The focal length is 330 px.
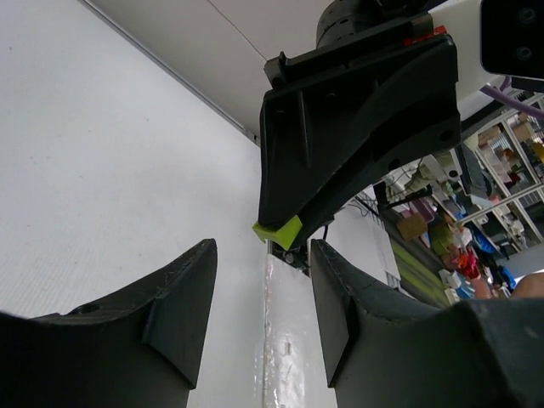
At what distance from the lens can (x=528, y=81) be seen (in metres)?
0.172

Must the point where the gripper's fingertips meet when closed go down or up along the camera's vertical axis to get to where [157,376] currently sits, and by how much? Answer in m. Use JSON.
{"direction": "down", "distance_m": 0.023}

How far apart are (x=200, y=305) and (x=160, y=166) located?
1.601 feet

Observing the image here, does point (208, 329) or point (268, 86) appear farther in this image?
point (268, 86)

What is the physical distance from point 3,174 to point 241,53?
559mm

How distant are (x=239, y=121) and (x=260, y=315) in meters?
0.537

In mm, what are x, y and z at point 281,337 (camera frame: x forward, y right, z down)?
(570, 13, 222)

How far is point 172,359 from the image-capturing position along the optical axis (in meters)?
0.088

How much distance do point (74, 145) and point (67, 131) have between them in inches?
0.92

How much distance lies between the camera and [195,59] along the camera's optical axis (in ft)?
2.531

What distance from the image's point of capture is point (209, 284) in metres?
0.138

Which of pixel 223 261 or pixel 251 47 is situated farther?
pixel 251 47

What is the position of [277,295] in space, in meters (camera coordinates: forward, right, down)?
(0.617, 0.006, 0.161)

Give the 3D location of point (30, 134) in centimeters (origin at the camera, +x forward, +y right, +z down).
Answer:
(42.0, -31.2, -9.5)

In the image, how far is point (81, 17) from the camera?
60.2cm

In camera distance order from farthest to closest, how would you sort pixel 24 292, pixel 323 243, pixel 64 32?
pixel 64 32 → pixel 24 292 → pixel 323 243

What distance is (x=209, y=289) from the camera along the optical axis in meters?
0.138

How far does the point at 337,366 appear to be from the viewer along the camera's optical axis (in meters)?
0.087

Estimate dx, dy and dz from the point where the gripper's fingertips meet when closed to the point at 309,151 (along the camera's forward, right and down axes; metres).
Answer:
(0.013, 0.023, -0.044)

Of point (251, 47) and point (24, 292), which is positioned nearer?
point (24, 292)

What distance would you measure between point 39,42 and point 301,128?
54.7cm

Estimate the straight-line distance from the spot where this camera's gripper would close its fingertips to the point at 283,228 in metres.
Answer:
0.012

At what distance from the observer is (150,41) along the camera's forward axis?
73.9 centimetres

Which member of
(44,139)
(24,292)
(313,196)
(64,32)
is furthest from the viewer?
(64,32)

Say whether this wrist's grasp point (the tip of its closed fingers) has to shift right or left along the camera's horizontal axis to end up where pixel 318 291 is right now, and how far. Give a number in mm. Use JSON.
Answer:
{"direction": "right", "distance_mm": 22}

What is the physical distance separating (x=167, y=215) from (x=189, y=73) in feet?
1.416

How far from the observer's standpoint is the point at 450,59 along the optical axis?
0.154 meters
